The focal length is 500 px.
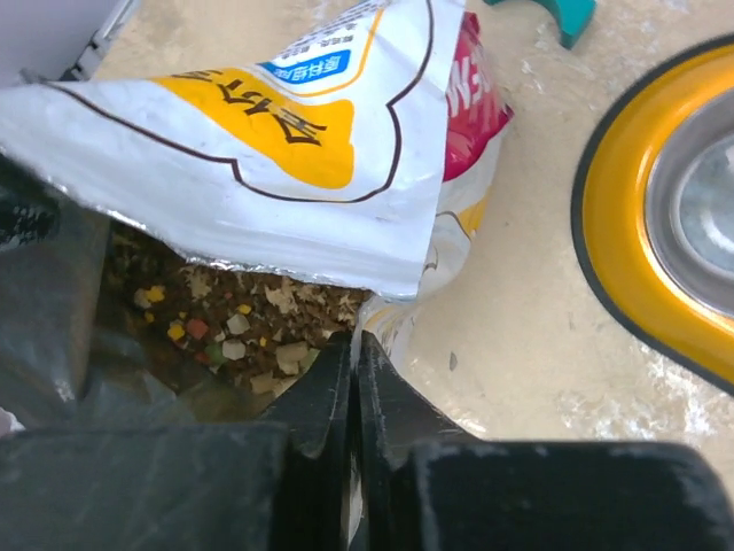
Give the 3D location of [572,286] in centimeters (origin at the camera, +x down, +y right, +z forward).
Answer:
(0.8, 14.6, 35.5)

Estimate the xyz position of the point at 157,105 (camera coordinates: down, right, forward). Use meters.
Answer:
(-0.043, -0.053, 0.124)

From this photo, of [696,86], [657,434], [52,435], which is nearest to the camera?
[52,435]

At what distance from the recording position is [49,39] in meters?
0.496

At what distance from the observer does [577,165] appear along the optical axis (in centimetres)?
35.0

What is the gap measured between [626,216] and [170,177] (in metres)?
0.279

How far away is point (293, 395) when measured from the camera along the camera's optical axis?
0.095 meters

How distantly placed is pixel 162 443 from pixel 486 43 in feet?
1.285

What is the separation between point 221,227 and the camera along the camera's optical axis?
0.382ft

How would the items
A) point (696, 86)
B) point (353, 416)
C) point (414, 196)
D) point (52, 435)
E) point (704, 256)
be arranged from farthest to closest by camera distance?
point (704, 256)
point (696, 86)
point (414, 196)
point (353, 416)
point (52, 435)

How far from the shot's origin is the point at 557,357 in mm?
360

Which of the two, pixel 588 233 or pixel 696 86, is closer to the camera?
pixel 696 86

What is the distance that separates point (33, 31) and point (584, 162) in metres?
0.523

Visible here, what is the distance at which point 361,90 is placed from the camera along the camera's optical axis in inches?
5.99

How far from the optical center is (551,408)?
14.32 inches

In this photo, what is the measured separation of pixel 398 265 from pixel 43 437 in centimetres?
8.4

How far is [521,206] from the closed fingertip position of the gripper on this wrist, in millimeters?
257

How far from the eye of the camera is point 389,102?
148 millimetres

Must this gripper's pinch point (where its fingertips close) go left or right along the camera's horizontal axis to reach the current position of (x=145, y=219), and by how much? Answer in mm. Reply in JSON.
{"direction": "left", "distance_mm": 46}

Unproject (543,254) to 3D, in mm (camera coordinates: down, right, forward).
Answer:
(-15, 126, 360)

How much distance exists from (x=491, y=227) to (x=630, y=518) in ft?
1.156

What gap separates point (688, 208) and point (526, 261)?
4.13 inches

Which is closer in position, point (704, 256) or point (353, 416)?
point (353, 416)

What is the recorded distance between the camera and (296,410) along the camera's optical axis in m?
0.088

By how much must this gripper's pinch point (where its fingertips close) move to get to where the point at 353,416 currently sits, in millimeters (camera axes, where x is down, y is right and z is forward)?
(-2, 2, -54)

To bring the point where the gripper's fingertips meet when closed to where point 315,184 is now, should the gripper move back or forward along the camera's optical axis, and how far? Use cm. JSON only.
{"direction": "back", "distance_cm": 1.9}

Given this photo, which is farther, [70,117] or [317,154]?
[317,154]
